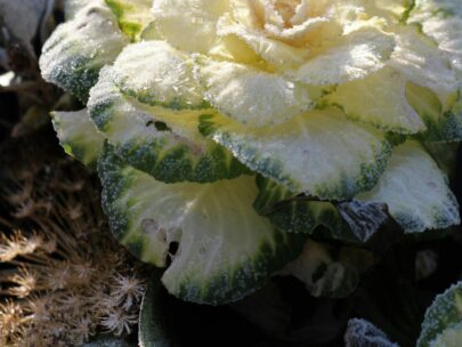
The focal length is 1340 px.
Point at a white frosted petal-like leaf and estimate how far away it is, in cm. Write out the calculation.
Position in the image: (195, 230)
Endpoints: (104, 191), (280, 268)
Size in pixels = sqrt((280 - 104)**2 + (268 - 191)**2) = 192 px
Physical size ~ 9.3 cm
Depth = focal length * physical size / size in pixels = 1340 * 9.3 / 192 = 64.9 cm
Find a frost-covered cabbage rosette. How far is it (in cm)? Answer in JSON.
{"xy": [267, 77], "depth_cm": 62.4}
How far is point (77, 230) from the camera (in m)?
0.718
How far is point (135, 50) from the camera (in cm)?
64.7
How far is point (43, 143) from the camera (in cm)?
77.7
